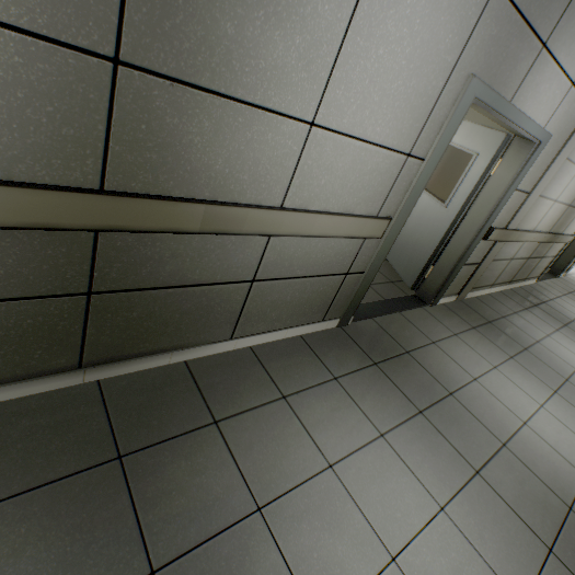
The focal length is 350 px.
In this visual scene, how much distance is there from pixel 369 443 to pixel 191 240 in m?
1.69

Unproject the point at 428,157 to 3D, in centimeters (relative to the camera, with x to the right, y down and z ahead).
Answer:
(101, -94, 242)

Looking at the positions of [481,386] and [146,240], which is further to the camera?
[481,386]

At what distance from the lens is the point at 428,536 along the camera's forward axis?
6.39ft

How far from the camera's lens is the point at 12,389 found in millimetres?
1755

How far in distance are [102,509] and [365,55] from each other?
2383 mm

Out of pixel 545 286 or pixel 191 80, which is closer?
pixel 191 80

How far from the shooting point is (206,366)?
7.74ft

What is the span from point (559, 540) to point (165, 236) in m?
2.94

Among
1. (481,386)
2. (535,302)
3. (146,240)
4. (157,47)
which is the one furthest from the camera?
(535,302)

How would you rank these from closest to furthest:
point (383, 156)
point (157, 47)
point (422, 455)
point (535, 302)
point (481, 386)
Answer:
point (157, 47) < point (383, 156) < point (422, 455) < point (481, 386) < point (535, 302)

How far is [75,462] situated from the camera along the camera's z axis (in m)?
1.66

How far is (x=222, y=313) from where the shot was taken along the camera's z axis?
2.29 m

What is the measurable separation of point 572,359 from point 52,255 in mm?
5708

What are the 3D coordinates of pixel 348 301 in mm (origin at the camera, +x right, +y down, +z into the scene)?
(548, 115, 3108)

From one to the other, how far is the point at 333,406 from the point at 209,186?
167 cm

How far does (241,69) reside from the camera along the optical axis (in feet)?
4.57

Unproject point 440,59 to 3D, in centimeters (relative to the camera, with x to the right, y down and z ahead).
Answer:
(90, -134, 194)

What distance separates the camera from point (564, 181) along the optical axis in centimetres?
441

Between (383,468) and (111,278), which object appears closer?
(111,278)

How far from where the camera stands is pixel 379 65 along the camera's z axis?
174 cm

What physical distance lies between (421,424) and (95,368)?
86.4 inches

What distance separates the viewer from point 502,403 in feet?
10.4
